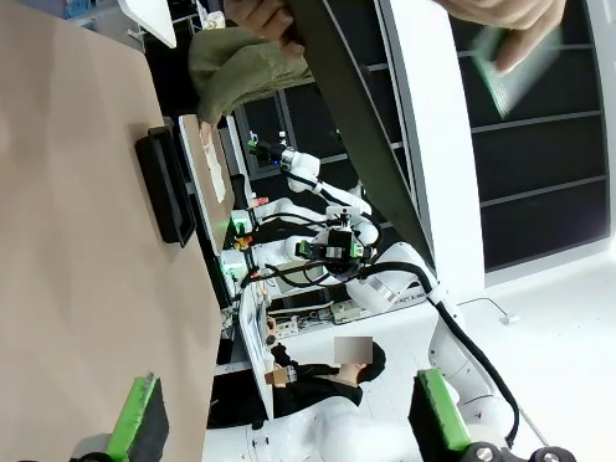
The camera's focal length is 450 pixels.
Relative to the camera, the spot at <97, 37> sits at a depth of 53 centimeters.
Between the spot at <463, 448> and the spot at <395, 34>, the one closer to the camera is the spot at <463, 448>.
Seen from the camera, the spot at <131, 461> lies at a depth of 10 centimeters.
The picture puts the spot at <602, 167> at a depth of 520 centimeters.
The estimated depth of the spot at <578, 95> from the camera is 490 centimeters.
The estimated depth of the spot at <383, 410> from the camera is 372 centimeters.
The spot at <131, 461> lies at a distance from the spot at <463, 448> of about 9 centimeters.
